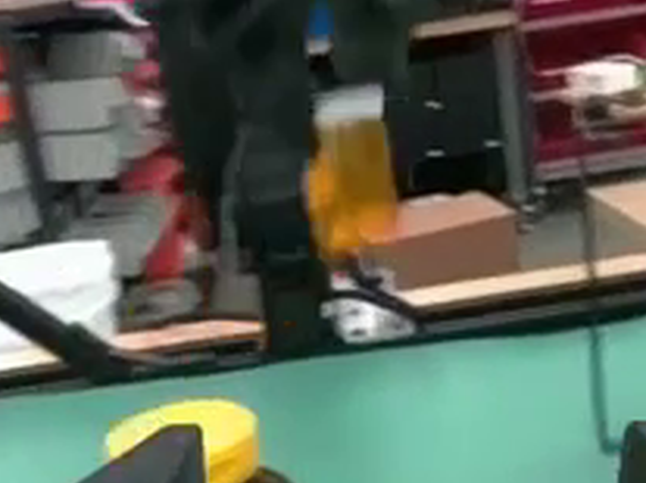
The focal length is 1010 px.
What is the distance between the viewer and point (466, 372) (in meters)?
0.668

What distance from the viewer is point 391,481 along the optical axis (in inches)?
21.20

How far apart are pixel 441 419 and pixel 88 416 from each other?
247 millimetres

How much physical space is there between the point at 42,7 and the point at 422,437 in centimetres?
231.5

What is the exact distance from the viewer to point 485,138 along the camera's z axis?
152.00 inches

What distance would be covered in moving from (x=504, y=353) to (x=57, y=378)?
1.083ft

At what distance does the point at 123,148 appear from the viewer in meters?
2.818

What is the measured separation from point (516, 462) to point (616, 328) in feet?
0.667

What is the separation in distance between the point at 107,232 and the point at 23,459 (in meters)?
2.386

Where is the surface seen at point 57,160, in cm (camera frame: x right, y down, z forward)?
(-72.1, -21.7, 273.9)

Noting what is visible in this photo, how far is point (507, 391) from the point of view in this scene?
2.071ft

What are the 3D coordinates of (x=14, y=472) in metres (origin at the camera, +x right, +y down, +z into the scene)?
(-0.191, 0.143, 0.614)

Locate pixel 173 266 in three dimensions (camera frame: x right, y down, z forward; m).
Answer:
(-0.514, 0.089, 3.452)

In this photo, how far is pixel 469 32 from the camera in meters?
3.762

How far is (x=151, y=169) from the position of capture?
11.278ft

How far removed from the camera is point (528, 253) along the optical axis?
3490 millimetres

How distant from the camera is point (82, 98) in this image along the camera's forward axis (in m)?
2.728
